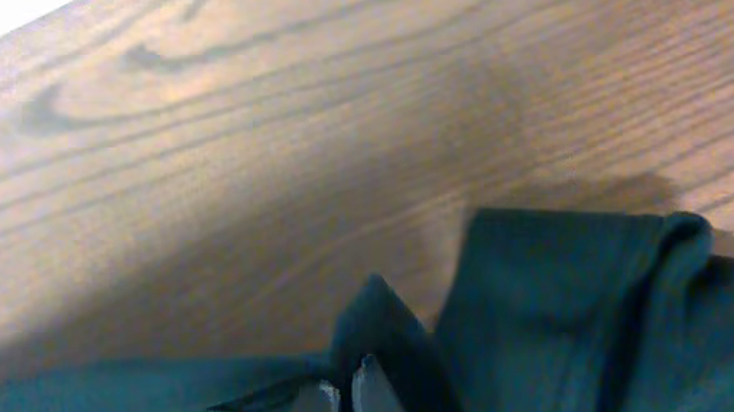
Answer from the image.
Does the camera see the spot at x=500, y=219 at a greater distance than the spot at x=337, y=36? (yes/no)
No
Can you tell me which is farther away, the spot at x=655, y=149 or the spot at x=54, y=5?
The spot at x=54, y=5
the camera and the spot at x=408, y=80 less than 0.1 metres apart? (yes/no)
No
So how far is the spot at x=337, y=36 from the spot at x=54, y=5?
0.204 metres
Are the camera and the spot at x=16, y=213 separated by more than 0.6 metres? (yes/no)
No
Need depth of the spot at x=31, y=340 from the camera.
0.249 metres
